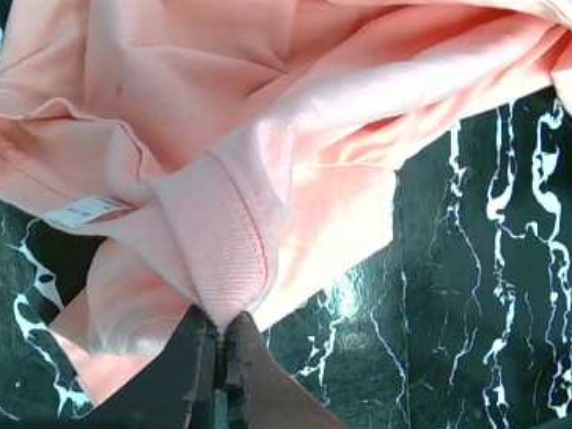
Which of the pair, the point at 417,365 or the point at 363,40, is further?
the point at 417,365

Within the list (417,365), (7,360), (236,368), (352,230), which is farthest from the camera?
(417,365)

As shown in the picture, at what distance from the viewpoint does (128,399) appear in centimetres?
8.4

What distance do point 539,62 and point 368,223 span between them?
0.140 metres

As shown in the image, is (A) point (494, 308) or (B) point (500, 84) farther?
(A) point (494, 308)

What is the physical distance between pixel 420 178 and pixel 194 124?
16.2 cm

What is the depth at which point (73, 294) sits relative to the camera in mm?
302

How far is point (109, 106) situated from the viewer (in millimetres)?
276

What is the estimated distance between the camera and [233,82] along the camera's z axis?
0.299m

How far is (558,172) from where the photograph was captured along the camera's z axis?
433 millimetres

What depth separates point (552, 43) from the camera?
1.182ft

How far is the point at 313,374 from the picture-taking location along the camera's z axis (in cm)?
37.4

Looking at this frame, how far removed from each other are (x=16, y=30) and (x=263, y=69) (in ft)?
0.380

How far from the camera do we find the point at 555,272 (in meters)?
0.449

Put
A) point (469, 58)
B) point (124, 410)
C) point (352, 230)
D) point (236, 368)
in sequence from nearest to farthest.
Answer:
1. point (124, 410)
2. point (236, 368)
3. point (469, 58)
4. point (352, 230)

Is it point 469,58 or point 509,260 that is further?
point 509,260

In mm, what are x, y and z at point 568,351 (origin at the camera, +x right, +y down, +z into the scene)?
(209, 102, 469)

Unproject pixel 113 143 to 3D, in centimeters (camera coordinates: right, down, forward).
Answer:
(-7.5, -3.1, 26.3)

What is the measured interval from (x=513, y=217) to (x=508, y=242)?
17 mm

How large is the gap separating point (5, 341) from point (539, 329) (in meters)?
0.360

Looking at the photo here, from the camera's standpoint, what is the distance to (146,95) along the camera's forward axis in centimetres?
27.8

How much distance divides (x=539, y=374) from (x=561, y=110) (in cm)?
19.0

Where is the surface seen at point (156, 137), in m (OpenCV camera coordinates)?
(-0.060, -0.035, 0.279)
